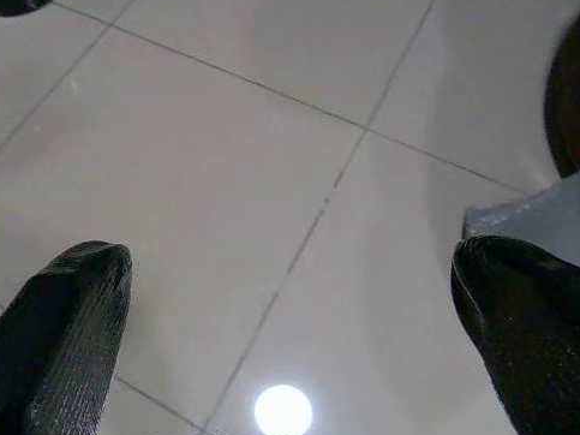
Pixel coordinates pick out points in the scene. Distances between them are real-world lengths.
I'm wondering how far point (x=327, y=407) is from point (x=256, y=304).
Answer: Approximately 182 millimetres
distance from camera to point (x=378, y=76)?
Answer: Approximately 938 millimetres
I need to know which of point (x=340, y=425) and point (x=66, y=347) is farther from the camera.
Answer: Point (x=340, y=425)
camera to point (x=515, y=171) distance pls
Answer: Approximately 871 millimetres
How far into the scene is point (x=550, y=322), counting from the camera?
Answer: Approximately 74 millimetres
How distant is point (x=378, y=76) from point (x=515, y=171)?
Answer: Approximately 298 millimetres
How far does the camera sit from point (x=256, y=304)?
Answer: Approximately 762 millimetres
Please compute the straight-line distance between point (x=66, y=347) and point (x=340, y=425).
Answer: Approximately 695 millimetres
